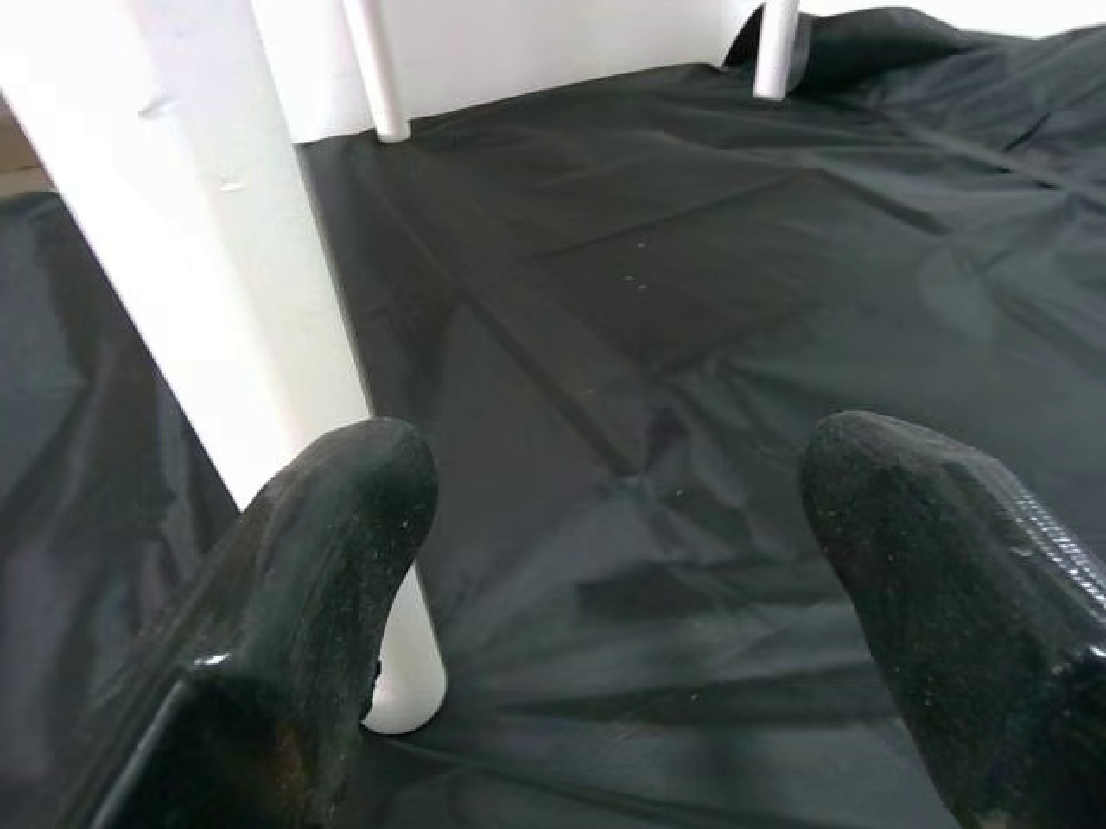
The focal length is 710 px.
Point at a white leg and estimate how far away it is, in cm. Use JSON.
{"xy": [144, 99], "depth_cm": 8.5}
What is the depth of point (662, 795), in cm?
15.1
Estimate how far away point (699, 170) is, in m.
0.471
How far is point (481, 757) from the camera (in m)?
0.157
